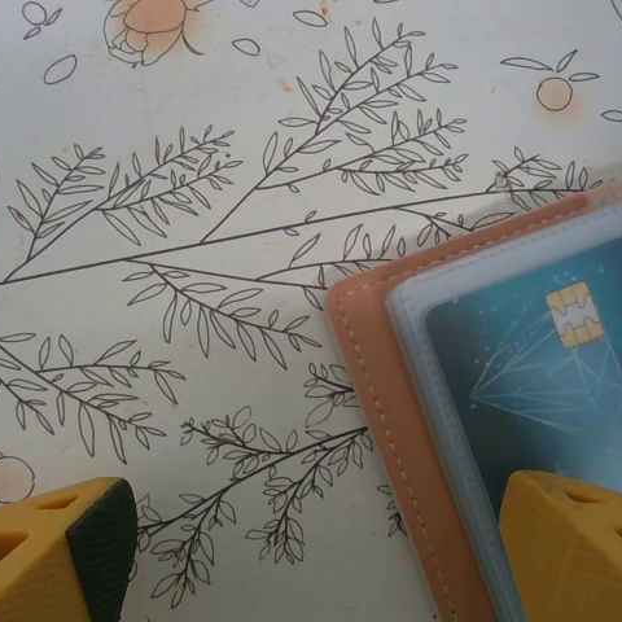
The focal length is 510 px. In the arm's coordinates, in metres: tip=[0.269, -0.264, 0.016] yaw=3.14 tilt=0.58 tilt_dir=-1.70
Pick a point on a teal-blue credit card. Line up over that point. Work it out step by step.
Teal-blue credit card: at (573, 363)
Going straight down, the gripper lands at: (314, 490)
Error right in the image ≈ 0.049 m
Error up in the image ≈ 0.024 m
Image right, in the arm's axes = (cos(yaw), sin(yaw)) = (cos(3.14), sin(3.14)) = (-1.000, 0.002)
Image up, in the arm's axes = (-sin(yaw), cos(yaw)) = (-0.002, -1.000)
Move = error right × image right + error up × image up = 0.049 × (-1.000, 0.002) + 0.024 × (-0.002, -1.000) = (-0.049, -0.024) m
Target = tip + move = (0.269, -0.264) + (-0.049, -0.024) = (0.220, -0.288) m
Distance to move = √((-0.049)² + (-0.024)²) = 0.055 m
Lined up before moving (within 0.02 m)? 0.055 ≥ 0.02, so no
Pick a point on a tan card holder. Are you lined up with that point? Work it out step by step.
Tan card holder: at (381, 389)
Going straight down, the gripper lands at: (314, 490)
Error right in the image ≈ 0.013 m
Error up in the image ≈ 0.020 m
Image right, in the arm's axes = (cos(yaw), sin(yaw)) = (cos(3.14), sin(3.14)) = (-1.000, 0.002)
Image up, in the arm's axes = (-sin(yaw), cos(yaw)) = (-0.002, -1.000)
Move = error right × image right + error up × image up = 0.013 × (-1.000, 0.002) + 0.020 × (-0.002, -1.000) = (-0.013, -0.020) m
Target = tip + move = (0.269, -0.264) + (-0.013, -0.020) = (0.256, -0.284) m
Distance to move = √((-0.013)² + (-0.020)²) = 0.024 m
Lined up (within 0.02 m)? 0.024 ≥ 0.02, so no
